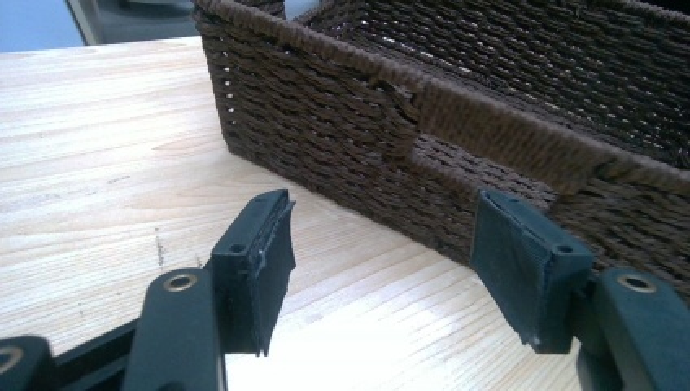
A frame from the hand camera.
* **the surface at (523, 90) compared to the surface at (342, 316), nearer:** surface at (342, 316)
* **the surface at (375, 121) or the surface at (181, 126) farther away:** surface at (181, 126)
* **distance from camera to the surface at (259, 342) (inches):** 3
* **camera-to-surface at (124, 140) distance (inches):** 11
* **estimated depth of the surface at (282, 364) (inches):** 7
